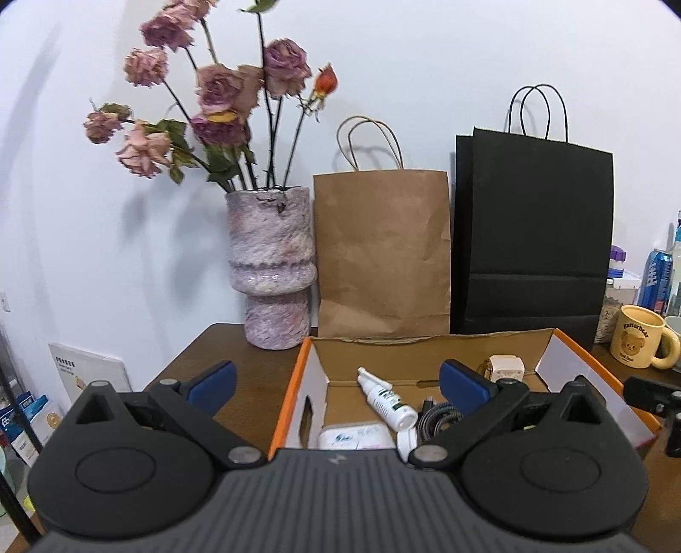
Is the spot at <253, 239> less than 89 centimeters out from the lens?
Yes
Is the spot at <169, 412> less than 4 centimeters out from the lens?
No
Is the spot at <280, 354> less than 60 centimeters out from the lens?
Yes
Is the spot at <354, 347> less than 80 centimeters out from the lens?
Yes
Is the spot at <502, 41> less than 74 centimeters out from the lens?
Yes
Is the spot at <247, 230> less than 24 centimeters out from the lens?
No
